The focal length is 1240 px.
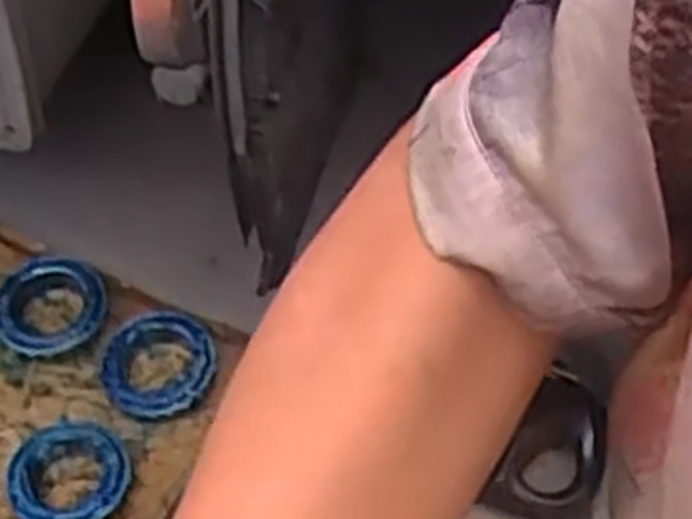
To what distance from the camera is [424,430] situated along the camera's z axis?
337 mm

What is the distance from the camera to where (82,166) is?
1678mm

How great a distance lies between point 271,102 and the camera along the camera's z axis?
3.853 feet

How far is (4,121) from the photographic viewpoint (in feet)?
4.143

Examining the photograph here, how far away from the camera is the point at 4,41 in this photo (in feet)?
3.843

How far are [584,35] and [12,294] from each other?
4.704 feet

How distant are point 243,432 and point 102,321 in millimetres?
1294

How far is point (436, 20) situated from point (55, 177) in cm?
54.9

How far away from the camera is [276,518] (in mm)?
314

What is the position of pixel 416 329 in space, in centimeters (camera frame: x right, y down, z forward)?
(1.9, 1.9, 32.9)

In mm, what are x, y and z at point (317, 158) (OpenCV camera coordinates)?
(-31, -115, 1425)

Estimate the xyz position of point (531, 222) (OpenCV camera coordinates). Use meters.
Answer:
(0.050, -0.010, 0.328)

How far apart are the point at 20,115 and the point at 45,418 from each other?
1.421ft

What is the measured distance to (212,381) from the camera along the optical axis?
4.948 ft

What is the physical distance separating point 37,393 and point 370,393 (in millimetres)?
1289

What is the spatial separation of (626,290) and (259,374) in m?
0.102

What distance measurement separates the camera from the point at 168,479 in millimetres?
1476

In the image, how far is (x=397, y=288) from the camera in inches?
13.00
